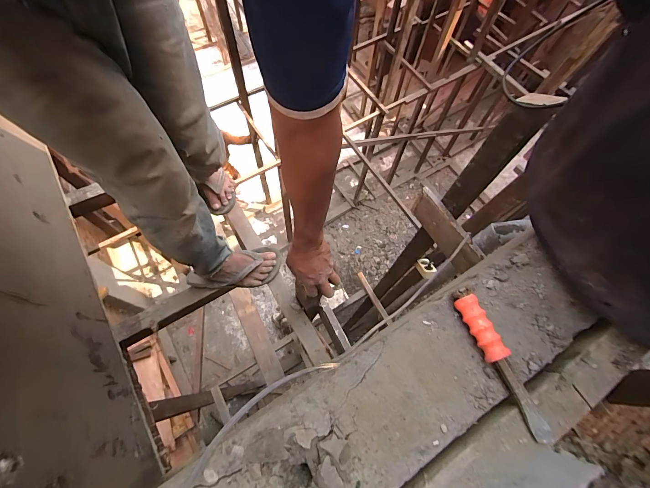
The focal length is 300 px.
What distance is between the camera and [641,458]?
1.28m

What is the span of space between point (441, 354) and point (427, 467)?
137 mm

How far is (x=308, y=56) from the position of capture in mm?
257

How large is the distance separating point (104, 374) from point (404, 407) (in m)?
0.66

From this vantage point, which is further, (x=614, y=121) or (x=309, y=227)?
(x=309, y=227)

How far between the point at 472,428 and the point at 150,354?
1.82 meters

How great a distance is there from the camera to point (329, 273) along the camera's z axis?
0.60 meters

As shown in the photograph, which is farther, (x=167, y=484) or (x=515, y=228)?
(x=515, y=228)

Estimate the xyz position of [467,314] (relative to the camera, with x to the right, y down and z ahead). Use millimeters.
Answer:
(198, 98, 422)

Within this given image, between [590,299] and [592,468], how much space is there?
1.60 metres

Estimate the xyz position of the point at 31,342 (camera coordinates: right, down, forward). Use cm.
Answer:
(-52.0, 17.4, 53.8)

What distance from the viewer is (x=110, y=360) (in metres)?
0.72

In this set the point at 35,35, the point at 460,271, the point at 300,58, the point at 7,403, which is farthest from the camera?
the point at 460,271

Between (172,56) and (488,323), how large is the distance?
0.62 m

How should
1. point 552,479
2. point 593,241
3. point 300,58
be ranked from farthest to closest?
1. point 552,479
2. point 593,241
3. point 300,58

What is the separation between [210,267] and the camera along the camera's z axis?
75.6cm

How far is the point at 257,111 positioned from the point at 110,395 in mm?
2434

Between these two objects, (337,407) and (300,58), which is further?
(337,407)

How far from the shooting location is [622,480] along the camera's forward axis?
124.5 cm

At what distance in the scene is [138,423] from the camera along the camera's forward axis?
0.69 m

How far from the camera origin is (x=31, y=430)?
17.76 inches

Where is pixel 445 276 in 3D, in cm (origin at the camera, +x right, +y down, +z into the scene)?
(42.3, 11.3, 106.3)

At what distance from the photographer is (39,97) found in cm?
34.4
